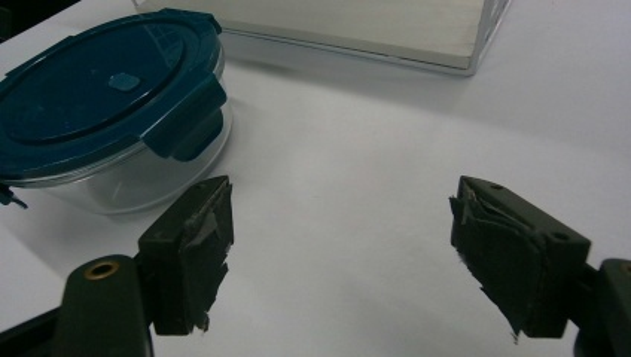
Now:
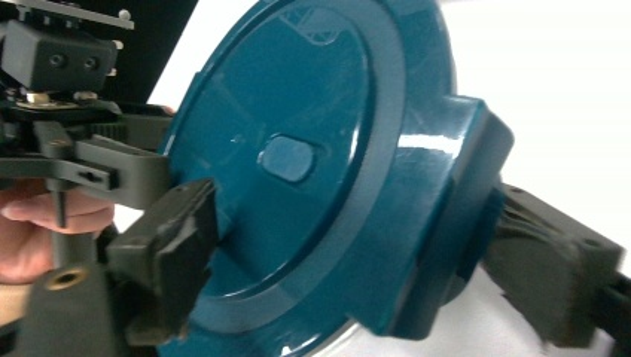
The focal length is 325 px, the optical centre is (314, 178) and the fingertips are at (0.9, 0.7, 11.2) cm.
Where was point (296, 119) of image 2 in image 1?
[136, 68]
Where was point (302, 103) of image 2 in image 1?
[139, 62]
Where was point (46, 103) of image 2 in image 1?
out of view
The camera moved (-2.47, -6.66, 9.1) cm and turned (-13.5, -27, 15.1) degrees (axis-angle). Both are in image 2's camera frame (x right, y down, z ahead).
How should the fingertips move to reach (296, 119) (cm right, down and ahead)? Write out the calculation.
In image 1: (136, 68)
Lens distortion: small
Corrected for the turn = (136, 68) rotated by (13.5, 27, -15.1) degrees = (266, 28)
Shift in y = 28 - 119 = -91 px
Pixels from centre = 28 - 178 = -150 px
Depth = (focal length × move down - pixels from centre × move ahead) / shift = (325 × (-6.66) - (-150) × 9.1) / (-91) = (-2164.5 - (-1365)) / (-91) = -799.5 / (-91) = 8.8 cm
Right of the camera = (x - centre x) × depth / focal length = (296 - 314) × 8.8 / 325 = -0.5 cm
Down from the camera = (y - centre y) × depth / focal length = (119 - 178) × 8.8 / 325 = -1.6 cm
Offset = (right, down, depth) - fingertips = (-0.5, -1.6, 8.8) - (0.9, 0.7, 11.2) = (-1.4, -2.3, -2.4) cm
Between the fingers? no
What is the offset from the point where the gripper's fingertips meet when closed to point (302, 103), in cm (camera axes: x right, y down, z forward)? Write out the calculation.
In image 1: (139, 62)
Lens distortion: small
Corrected for the turn = (139, 62) rotated by (13.5, 27, -15.1) degrees = (266, 21)
Shift in y = 21 - 103 = -82 px
Pixels from centre = 21 - 178 = -157 px
Depth = (focal length × move down - pixels from centre × move ahead) / shift = (325 × (-6.66) - (-157) × 9.1) / (-82) = (-2164.5 - (-1428.7)) / (-82) = -735.8 / (-82) = 9.0 cm
Right of the camera = (x - centre x) × depth / focal length = (302 - 314) × 9.0 / 325 = -0.3 cm
Down from the camera = (y - centre y) × depth / focal length = (103 - 178) × 9.0 / 325 = -2.1 cm
Offset = (right, down, depth) - fingertips = (-0.3, -2.1, 9.0) - (0.9, 0.7, 11.2) = (-1.2, -2.8, -2.2) cm
Between the fingers? no
